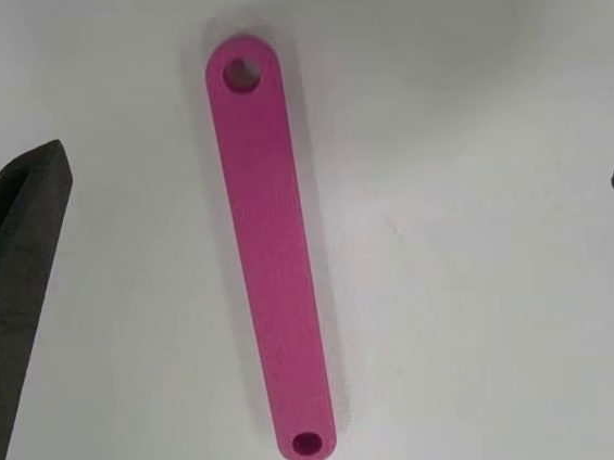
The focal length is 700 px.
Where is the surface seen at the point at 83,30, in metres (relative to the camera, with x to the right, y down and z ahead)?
(-0.054, -0.048, 0.165)

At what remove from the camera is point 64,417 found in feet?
0.696

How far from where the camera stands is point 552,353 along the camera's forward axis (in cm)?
21.3

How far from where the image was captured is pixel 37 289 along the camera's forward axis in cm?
10.7

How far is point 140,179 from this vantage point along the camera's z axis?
0.182m

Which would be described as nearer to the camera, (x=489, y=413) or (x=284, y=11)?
(x=284, y=11)

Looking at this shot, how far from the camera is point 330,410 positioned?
0.212 metres

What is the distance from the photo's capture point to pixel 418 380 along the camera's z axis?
0.214 meters

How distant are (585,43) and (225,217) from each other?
4.02 inches

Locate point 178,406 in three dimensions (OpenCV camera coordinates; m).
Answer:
(-0.039, 0.053, 0.213)

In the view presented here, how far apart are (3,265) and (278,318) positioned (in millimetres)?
112

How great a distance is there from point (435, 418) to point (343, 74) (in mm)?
112

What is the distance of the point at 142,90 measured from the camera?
0.564ft

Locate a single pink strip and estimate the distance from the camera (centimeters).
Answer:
(270, 243), 18.7 centimeters

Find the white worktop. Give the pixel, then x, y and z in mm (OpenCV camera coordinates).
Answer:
(530, 296), at (64, 19, 204)

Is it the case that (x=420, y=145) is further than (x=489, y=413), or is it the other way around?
(x=489, y=413)

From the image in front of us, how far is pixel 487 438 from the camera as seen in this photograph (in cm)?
22.5

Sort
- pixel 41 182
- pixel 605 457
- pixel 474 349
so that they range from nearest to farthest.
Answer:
pixel 41 182, pixel 474 349, pixel 605 457

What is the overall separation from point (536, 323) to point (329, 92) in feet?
0.307
